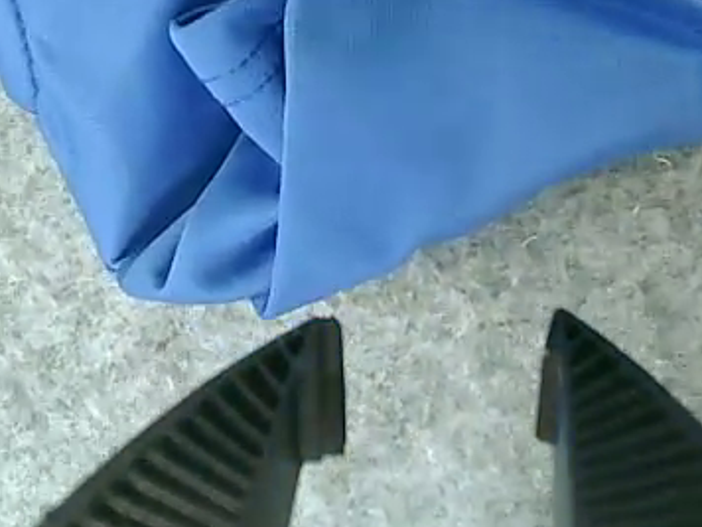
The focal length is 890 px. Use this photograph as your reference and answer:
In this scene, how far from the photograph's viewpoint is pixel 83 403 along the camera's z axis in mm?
242

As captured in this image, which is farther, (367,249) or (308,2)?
(367,249)

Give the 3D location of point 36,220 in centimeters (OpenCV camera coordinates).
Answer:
(-7.6, -1.1, 22.2)

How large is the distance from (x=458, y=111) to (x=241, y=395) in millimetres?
84

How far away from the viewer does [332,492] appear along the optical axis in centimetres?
24.9

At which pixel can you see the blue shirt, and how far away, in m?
[561,16], 0.167 m

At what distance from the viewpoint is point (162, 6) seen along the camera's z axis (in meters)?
0.17

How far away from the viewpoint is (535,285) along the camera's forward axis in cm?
22.3

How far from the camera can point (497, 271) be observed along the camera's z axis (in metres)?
0.22

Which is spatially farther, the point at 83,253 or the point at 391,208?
the point at 83,253

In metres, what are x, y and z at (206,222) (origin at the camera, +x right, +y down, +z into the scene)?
(-0.029, -0.008, 0.182)

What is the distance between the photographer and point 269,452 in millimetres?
106

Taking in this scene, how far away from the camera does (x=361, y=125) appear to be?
0.17 m

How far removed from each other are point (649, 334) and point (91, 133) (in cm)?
14.4

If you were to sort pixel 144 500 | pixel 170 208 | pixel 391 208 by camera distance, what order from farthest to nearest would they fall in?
pixel 170 208 > pixel 391 208 > pixel 144 500

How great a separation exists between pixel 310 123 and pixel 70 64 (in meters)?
0.05

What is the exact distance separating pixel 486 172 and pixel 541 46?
1.10 inches

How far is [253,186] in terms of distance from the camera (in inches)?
7.12
